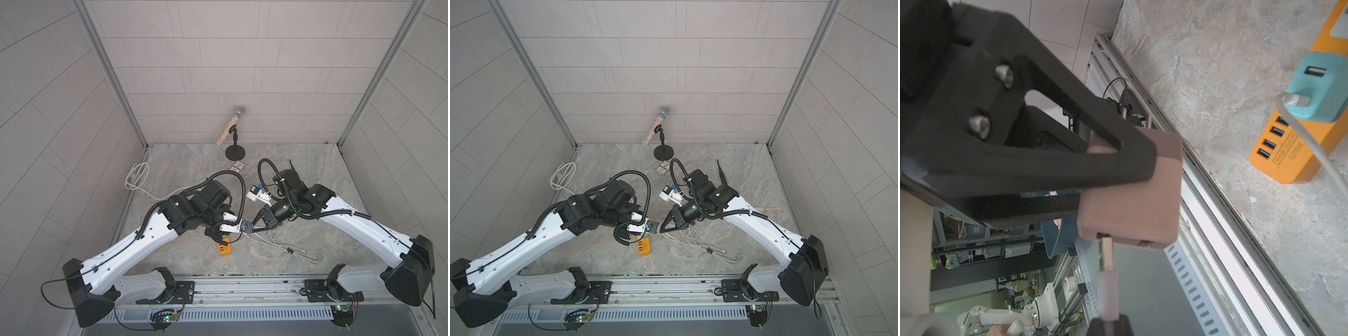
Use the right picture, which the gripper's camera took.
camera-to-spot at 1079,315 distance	77 cm
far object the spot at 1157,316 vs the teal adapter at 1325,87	the spot at 1157,316
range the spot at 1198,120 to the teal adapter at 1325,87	19 cm
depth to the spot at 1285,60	27 cm
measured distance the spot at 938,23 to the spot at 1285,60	30 cm
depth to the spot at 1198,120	37 cm
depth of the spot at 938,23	8 cm
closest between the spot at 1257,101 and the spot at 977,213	the spot at 977,213
